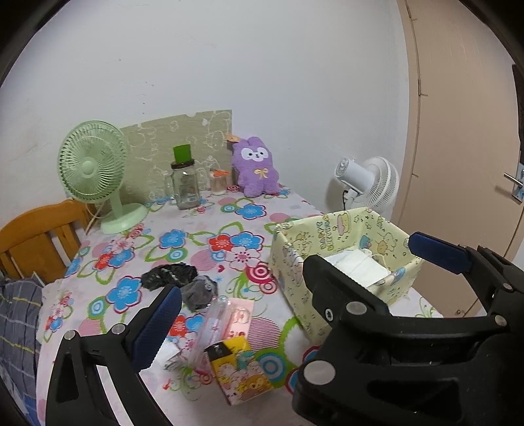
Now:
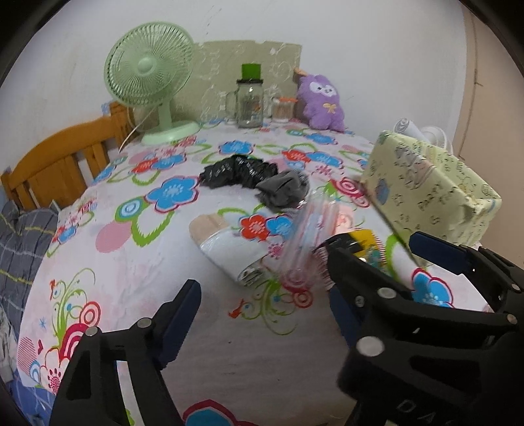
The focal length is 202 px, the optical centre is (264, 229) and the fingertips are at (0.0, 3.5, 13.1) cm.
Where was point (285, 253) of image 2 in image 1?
[194, 347]
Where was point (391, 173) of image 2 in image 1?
[283, 268]
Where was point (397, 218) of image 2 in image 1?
[293, 305]
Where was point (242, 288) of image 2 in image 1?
[169, 371]
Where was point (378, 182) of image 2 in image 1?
[278, 272]
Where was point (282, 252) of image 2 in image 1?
[193, 346]
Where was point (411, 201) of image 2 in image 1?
[297, 295]
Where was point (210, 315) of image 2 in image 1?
[152, 387]
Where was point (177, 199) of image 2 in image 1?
[127, 300]
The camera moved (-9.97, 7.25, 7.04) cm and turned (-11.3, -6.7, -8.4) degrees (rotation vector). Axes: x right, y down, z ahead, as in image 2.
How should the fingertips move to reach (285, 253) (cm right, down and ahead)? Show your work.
Same point in image 1: (194, 347)
Lens distortion: too large to triangulate
Depth ≈ 17.5 cm
Right of the camera = (x − centre x) × depth / focal length = (285 − 264) × 17.5 / 202 = 1.8 cm
Down from the camera = (y − centre y) × depth / focal length = (253 − 229) × 17.5 / 202 = 2.1 cm
From the fingertips = (right, down, depth) − fingertips = (1.8, 2.1, 17.5) − (0.0, 3.5, 13.1) = (1.8, -1.4, 4.4) cm
Would the fingertips close on that exact spot? no
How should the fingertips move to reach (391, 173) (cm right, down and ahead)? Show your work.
Same point in image 1: (283, 268)
Lens distortion: too large to triangulate
Depth ≈ 20.1 cm
Right of the camera ≈ 15.2 cm
Down from the camera ≈ -6.7 cm
From the fingertips = (right, down, depth) − fingertips = (15.2, -6.7, 20.1) − (0.0, 3.5, 13.1) = (15.2, -10.2, 7.0) cm
Would the fingertips close on that exact spot? no
